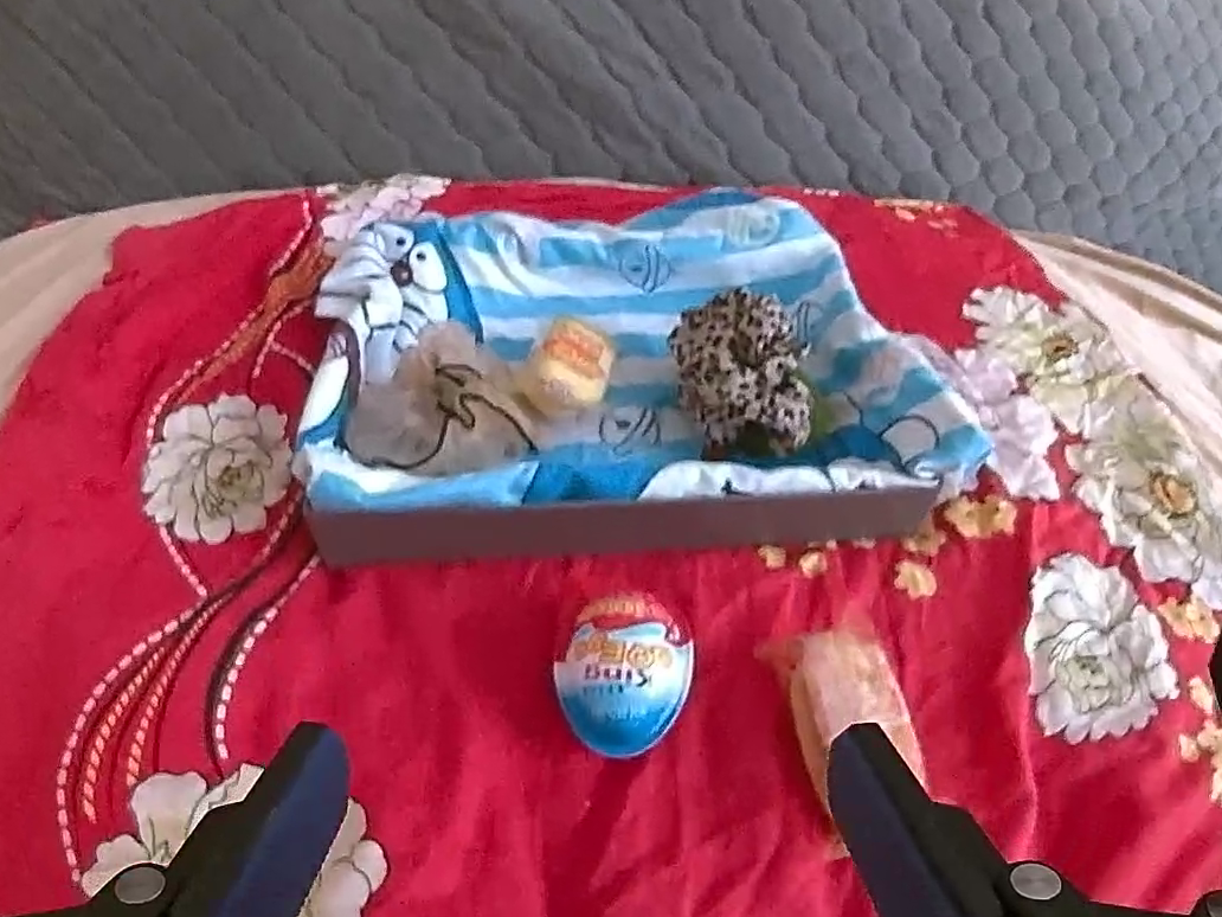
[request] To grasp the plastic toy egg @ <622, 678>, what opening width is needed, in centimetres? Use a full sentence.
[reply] For the plastic toy egg @ <622, 678>, the width is 4.9 centimetres.
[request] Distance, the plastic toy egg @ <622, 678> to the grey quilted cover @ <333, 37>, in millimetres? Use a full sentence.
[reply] The vector from the plastic toy egg @ <622, 678> to the grey quilted cover @ <333, 37> has a length of 595 millimetres.
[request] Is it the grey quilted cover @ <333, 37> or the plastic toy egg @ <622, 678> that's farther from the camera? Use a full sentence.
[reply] For the grey quilted cover @ <333, 37> versus the plastic toy egg @ <622, 678>, the deeper object is the grey quilted cover.
